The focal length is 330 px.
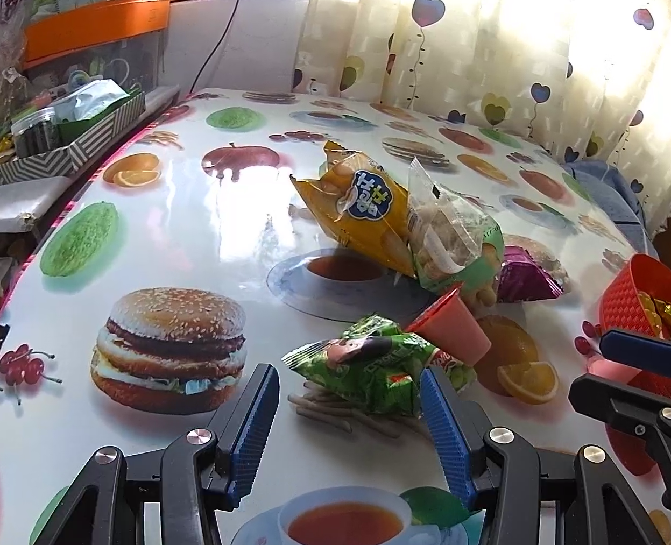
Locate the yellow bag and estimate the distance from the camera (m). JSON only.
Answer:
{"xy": [354, 206], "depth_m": 0.210}

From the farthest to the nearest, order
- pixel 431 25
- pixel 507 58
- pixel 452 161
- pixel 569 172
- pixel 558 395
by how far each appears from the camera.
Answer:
pixel 569 172 → pixel 507 58 → pixel 431 25 → pixel 452 161 → pixel 558 395

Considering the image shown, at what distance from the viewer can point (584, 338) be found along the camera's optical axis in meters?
0.218

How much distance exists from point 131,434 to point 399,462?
0.442 feet

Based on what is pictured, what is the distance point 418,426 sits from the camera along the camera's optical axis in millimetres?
156

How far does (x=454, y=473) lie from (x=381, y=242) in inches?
6.10

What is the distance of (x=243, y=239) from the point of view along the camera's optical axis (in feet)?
0.776

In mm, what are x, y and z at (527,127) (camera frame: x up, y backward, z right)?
(332, -600, 425)

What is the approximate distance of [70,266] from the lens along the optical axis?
19.0 centimetres

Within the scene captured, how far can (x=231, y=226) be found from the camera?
0.244 meters

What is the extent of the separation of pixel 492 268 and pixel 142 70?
2.233 feet

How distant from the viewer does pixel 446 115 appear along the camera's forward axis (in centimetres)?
58.0

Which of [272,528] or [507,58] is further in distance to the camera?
[507,58]

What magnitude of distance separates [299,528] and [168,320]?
134 millimetres

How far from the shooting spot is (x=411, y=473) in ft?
0.451

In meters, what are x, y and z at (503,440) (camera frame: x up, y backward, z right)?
(-0.043, -0.069, 0.043)

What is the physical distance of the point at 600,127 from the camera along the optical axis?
23.12 inches

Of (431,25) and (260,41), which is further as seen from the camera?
(260,41)
